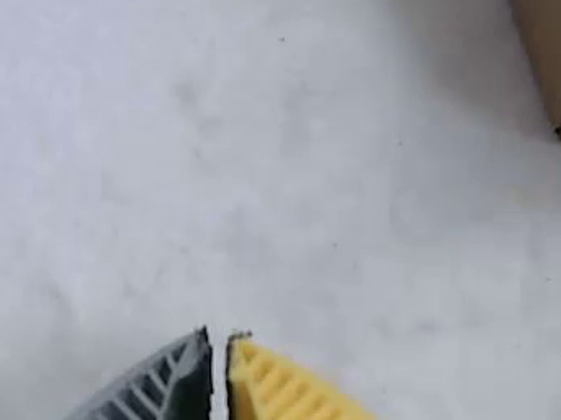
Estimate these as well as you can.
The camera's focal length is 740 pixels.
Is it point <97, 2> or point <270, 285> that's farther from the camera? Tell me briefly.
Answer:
Looks like point <97, 2>.
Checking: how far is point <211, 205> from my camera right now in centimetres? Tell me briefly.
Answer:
Somewhere near 21.5 centimeters.
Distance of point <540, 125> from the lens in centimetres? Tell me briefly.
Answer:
Maybe 21.7 centimeters.
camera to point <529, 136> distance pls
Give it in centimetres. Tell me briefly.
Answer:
Approximately 21.5 centimeters.
